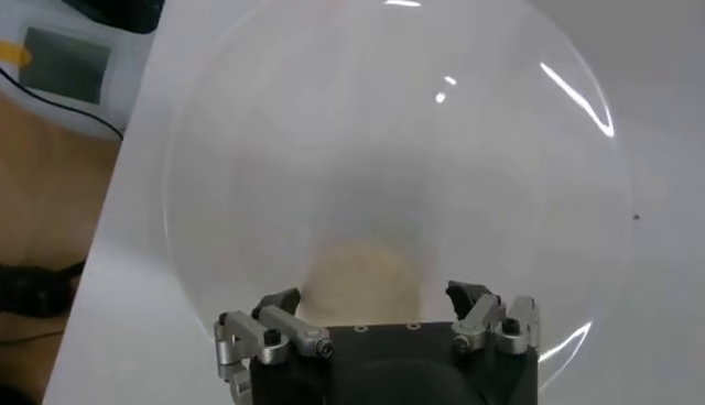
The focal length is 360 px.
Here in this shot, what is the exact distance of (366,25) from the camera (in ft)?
0.841

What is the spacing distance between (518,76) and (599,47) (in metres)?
0.087

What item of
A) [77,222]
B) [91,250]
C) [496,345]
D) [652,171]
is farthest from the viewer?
[77,222]

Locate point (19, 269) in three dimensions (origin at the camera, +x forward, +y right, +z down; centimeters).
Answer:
(86.4, -80.9, 14.3)

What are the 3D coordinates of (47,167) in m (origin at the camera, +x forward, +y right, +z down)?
(0.942, -0.808, -0.109)

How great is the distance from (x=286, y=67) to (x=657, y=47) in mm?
303

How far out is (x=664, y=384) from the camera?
27.4cm

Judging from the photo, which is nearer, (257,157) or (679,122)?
(257,157)

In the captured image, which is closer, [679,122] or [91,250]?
[91,250]

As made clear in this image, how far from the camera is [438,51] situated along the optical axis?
26.4 cm

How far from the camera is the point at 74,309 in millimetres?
232

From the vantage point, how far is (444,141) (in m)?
0.267

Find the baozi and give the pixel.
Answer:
[364,275]

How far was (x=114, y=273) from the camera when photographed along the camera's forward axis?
23.7 cm

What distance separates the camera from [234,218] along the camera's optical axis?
245mm

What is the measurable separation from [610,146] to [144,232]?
34.2cm

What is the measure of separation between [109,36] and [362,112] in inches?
30.03

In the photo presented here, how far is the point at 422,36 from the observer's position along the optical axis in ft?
0.862
